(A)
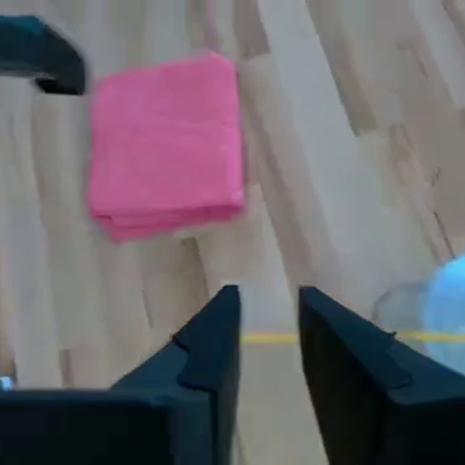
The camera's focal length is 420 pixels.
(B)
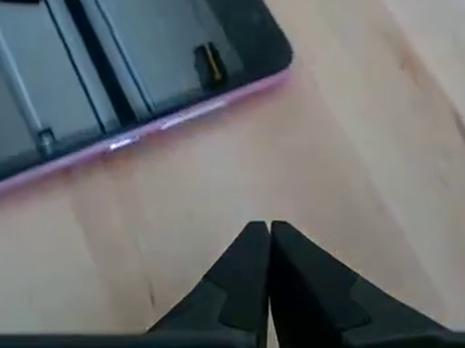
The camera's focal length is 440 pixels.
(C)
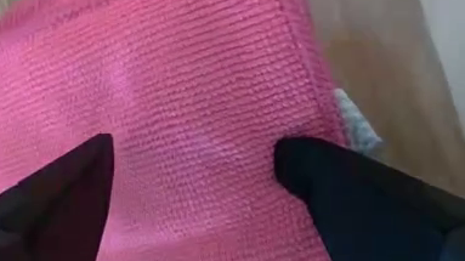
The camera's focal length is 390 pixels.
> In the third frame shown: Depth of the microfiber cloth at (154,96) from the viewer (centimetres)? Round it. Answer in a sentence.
The distance from the camera to the microfiber cloth at (154,96) comes out to 10cm.
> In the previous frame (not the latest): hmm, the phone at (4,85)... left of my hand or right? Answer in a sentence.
Relative to my fingers, the phone at (4,85) is on my left.
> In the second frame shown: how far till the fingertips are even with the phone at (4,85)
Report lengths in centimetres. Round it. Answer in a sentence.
The axial distance from the jaws to the phone at (4,85) is 4cm.
